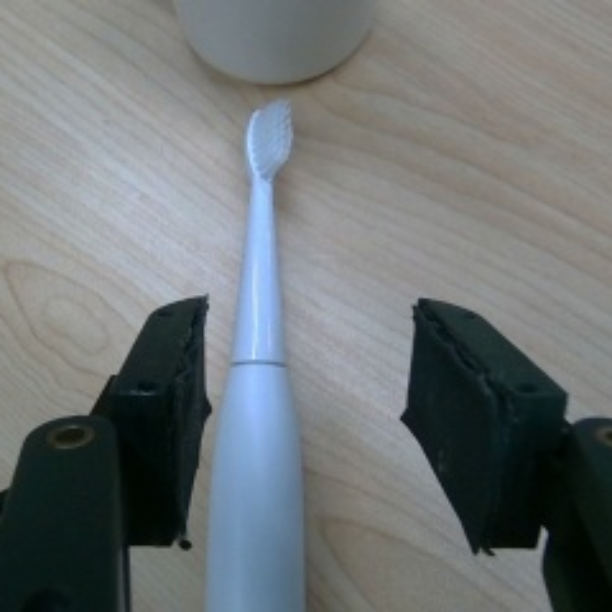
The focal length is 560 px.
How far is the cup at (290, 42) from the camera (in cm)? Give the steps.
Actual span ≈ 5.7 cm
Edges: (189, 42), (360, 42)
Apparent span = 360 - 189 = 171 px
Depth = focal length * actual span / apparent span = 560 * 5.7 / 171 = 18.7 cm
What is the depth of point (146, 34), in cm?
20.1
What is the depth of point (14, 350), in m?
0.172
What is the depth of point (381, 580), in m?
0.148
